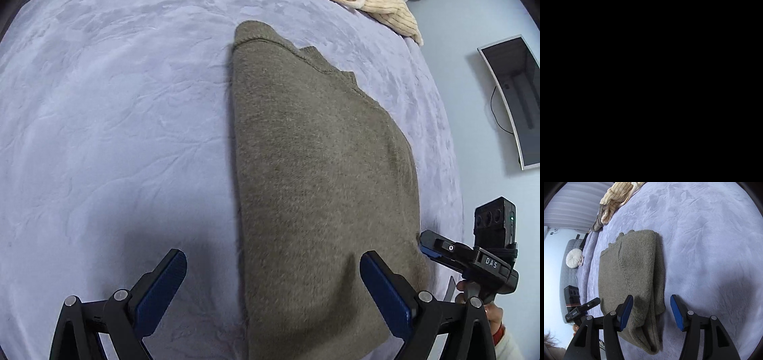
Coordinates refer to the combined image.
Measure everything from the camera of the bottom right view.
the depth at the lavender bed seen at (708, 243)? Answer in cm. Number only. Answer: 8.9
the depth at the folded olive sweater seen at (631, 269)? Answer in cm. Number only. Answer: 14.9
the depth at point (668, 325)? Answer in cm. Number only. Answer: 12.1
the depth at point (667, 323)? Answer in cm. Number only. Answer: 12.3
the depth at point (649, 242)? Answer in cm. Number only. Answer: 13.2
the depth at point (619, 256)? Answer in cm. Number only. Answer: 16.9
